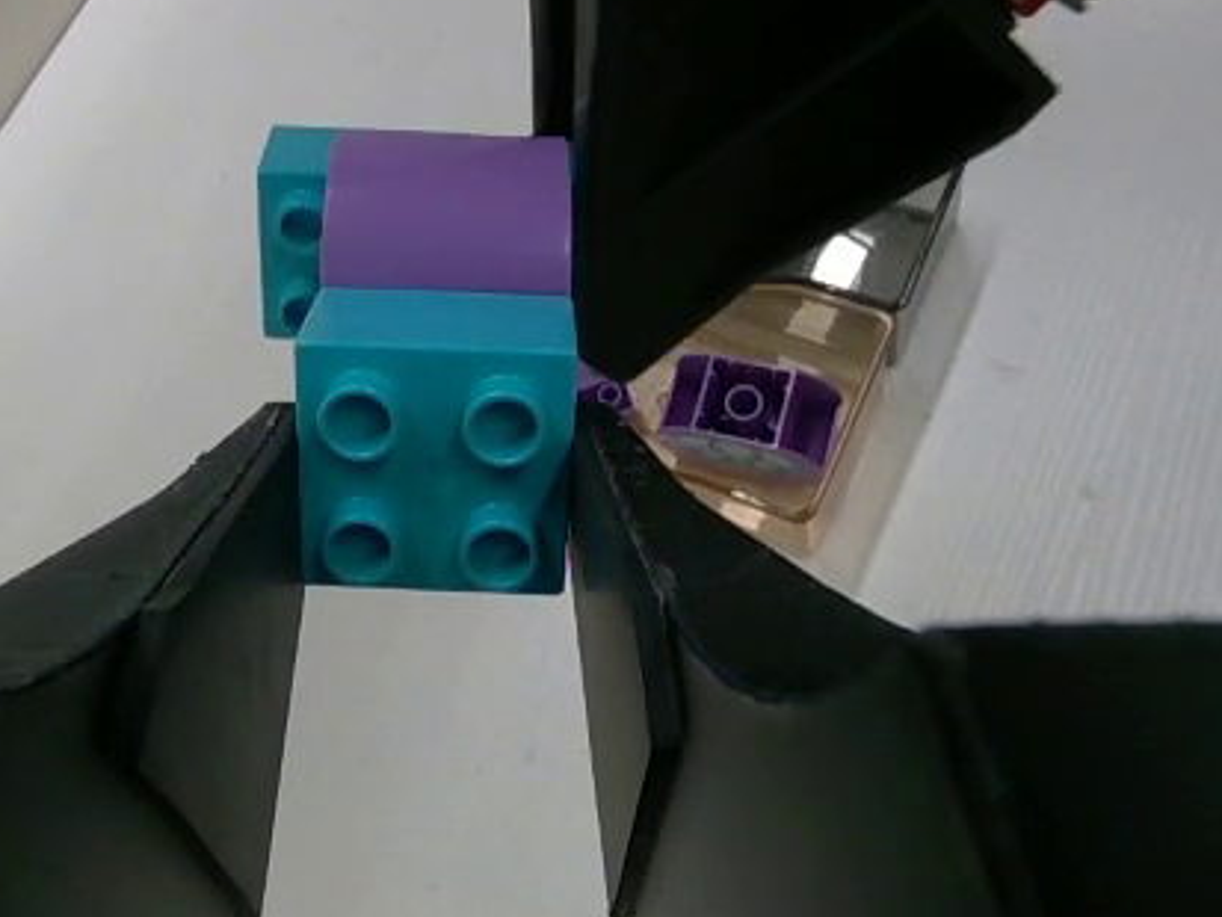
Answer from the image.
which way does the purple rounded plastic brick at (427, 211) move in the image to get to the teal hollow plastic brick at (433, 394), up or down?
down

Compared with 1cm, is the teal hollow plastic brick at (433, 394) narrower?
no

Which horizontal direction must the purple rounded plastic brick at (427, 211) itself travel to be centred in the picture?
right

